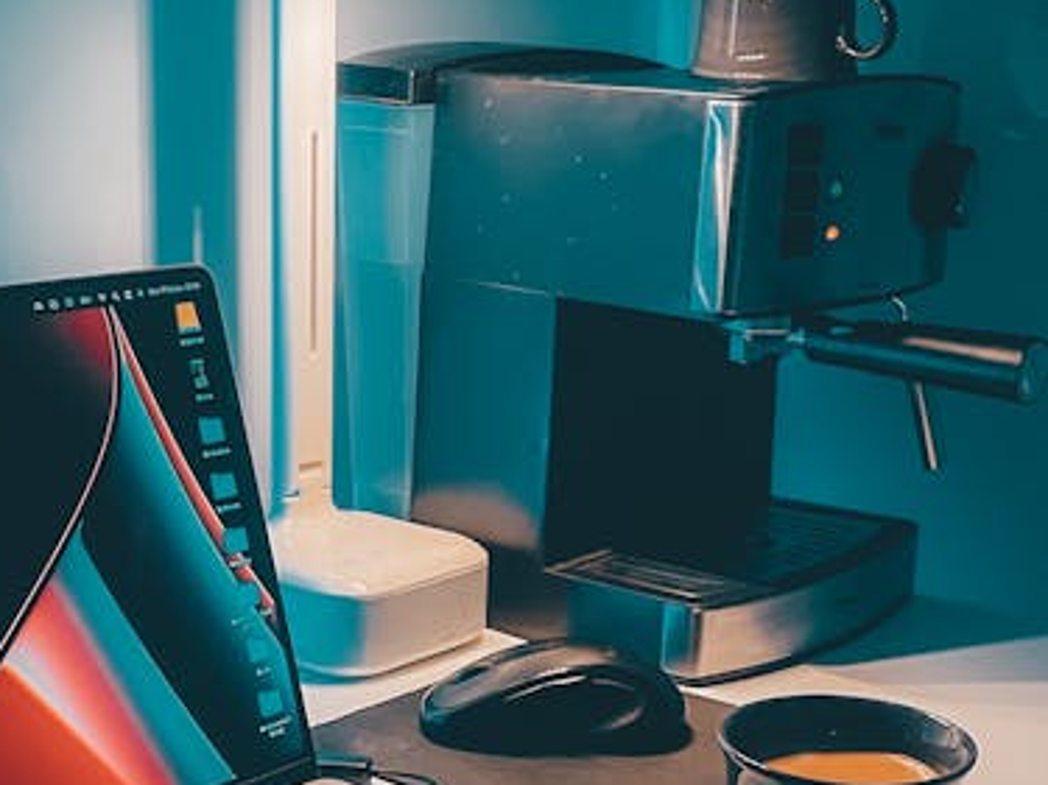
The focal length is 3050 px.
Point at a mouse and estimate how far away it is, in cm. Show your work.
Pixel: (557, 702)
Opposite edges: (423, 702), (683, 702)
Span in pixels = 683 - 423 = 260 px
Physical span ~ 9.6 cm
Distance from the camera = focal length * physical span / span in pixels = 3050 * 9.6 / 260 = 112.6 cm
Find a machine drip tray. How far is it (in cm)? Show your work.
Pixel: (725, 590)
Opposite edges: (490, 613), (909, 568)
Span in pixels = sqrt((909 - 490)**2 + (613 - 568)**2) = 421 px
Physical span ~ 17.1 cm
Distance from the camera = focal length * physical span / span in pixels = 3050 * 17.1 / 421 = 123.9 cm
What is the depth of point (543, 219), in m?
1.218
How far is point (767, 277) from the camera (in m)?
1.144
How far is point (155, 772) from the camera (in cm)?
100.2
